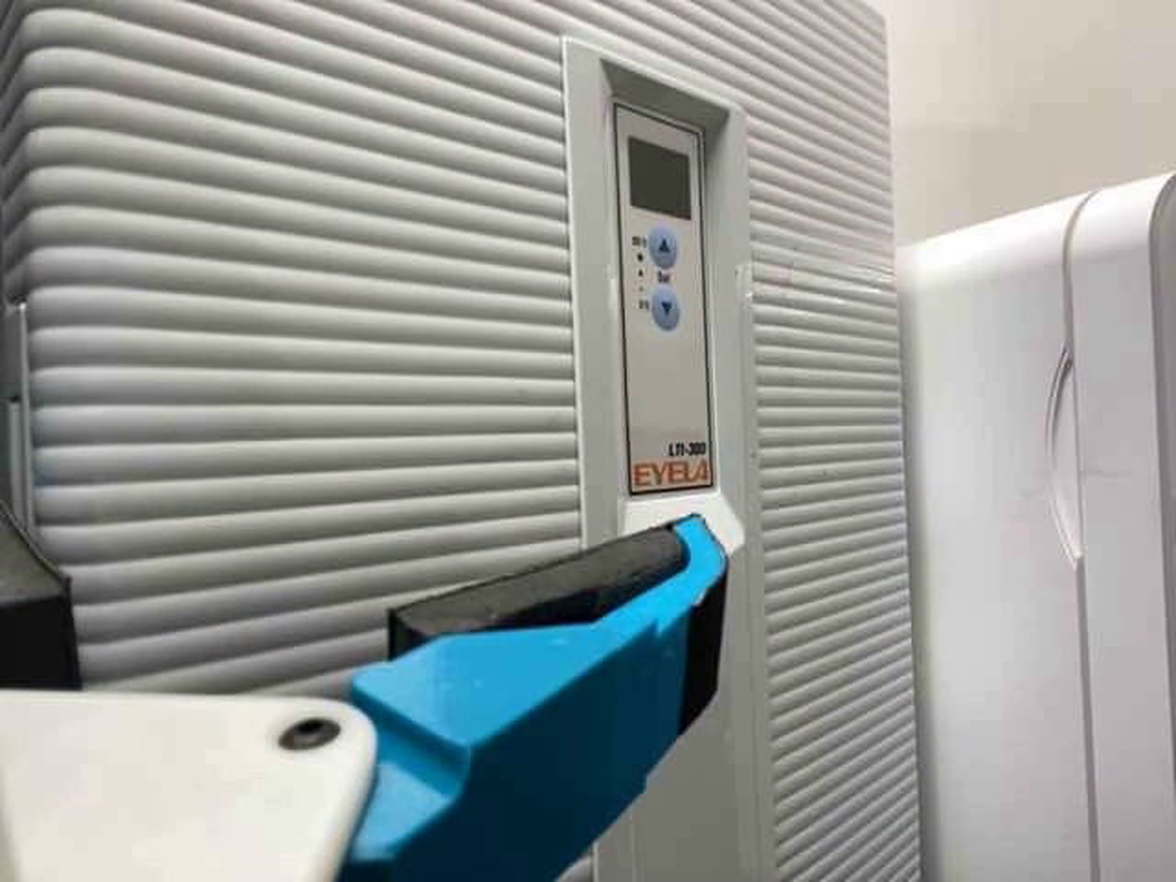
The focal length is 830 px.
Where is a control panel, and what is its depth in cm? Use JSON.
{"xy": [666, 350], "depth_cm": 24.8}
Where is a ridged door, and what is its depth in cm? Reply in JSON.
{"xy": [311, 368], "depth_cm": 17.3}
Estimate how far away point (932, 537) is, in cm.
33.4
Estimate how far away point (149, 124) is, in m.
0.154
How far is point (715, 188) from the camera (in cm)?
26.0
